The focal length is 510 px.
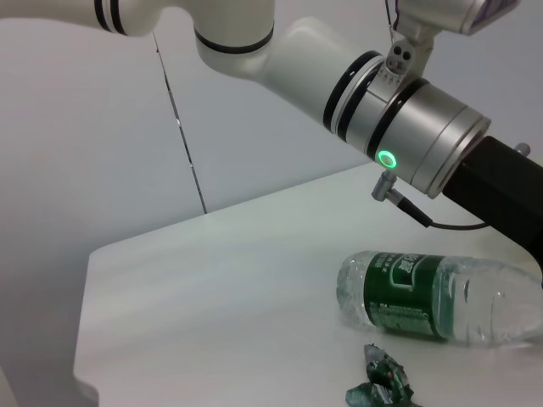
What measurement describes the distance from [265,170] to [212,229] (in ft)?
0.56

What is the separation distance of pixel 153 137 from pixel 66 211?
0.596 feet

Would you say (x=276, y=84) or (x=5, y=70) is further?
(x=5, y=70)

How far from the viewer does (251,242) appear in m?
0.69

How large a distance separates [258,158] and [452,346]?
57.5 cm

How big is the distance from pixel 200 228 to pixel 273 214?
11.7 centimetres

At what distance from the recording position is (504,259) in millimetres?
481

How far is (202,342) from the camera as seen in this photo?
465 millimetres

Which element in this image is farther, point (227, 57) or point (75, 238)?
point (75, 238)

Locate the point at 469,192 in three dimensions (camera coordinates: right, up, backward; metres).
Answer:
(0.126, 0.008, -0.338)

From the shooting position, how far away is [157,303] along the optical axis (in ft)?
1.86

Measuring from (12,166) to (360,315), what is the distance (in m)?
0.62

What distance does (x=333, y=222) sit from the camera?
0.69m

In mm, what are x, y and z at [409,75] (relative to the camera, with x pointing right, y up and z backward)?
(90, 89, -353)

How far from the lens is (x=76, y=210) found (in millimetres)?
831

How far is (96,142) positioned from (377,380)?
0.64 metres

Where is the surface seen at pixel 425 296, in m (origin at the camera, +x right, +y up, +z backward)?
(0.104, -0.064, -0.361)

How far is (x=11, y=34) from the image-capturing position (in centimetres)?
74.5

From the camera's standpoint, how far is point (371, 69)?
358 millimetres

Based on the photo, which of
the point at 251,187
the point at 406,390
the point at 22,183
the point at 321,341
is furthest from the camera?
the point at 251,187

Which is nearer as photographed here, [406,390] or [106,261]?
[406,390]

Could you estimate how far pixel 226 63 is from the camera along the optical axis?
1.264 ft

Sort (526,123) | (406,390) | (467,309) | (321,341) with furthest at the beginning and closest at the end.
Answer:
(526,123)
(321,341)
(467,309)
(406,390)
